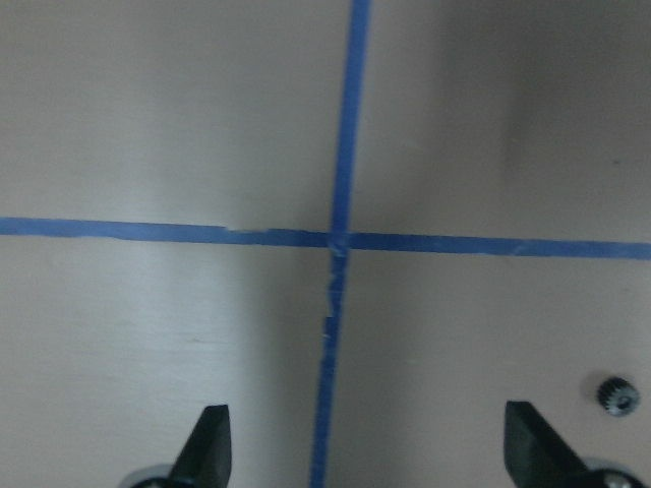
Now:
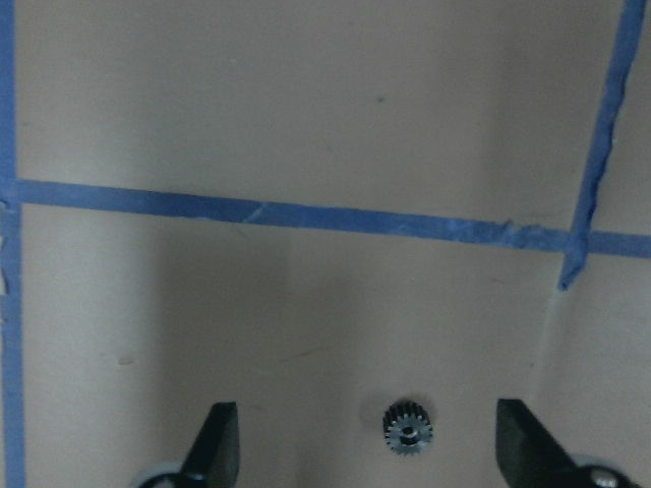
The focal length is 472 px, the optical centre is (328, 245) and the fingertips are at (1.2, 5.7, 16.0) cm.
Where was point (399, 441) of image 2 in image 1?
[616, 406]
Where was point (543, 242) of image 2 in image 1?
out of view
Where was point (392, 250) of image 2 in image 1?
[615, 269]
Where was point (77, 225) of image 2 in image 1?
[388, 263]
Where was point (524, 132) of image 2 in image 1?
out of view
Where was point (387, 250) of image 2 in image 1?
[611, 269]
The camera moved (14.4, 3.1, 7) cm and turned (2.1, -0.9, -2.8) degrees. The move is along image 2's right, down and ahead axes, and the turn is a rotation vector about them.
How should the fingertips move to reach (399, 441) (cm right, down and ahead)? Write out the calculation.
In image 1: (616, 406)
Lens distortion: small
With the camera's turn undone = (616, 406) rotated by (-2.1, 0.9, 2.8) degrees = (622, 442)
Disparity in x = 622 − 399 = 223 px
Pixels from centre = 622 − 328 = 294 px
Depth = (focal length × move right − pixels from centre × move ahead) ÷ disparity = (472 × 14.4 − 294 × 7) ÷ 223 = (6796.8 − 2058) ÷ 223 = 4738.8 ÷ 223 = 21.3 cm
Right of the camera = (x − centre x) × depth ÷ focal length = (399 − 328) × 21.3 ÷ 472 = 3.2 cm
Down from the camera = (y − centre y) × depth ÷ focal length = (441 − 245) × 21.3 ÷ 472 = 8.8 cm
From the fingertips = (right, down, depth) − fingertips = (3.2, 8.8, 21.3) − (1.2, 5.7, 16.0) = (2.0, 3.1, 5.3) cm
Between the fingers? no
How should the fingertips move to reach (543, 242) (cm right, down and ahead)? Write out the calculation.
In image 1: out of view, so can't triangulate
Estimated depth ≈ 20.3 cm
Right of the camera = (x − centre x) × depth ÷ focal length = (543 − 328) × 20.3 ÷ 472 = 9.2 cm
Down from the camera = (y − centre y) × depth ÷ focal length = (242 − 245) × 20.3 ÷ 472 = -0.1 cm
From the fingertips = (right, down, depth) − fingertips = (9.2, -0.1, 20.3) − (1.2, 5.7, 16.0) = (8.0, -5.8, 4.3) cm
Between the fingers? no
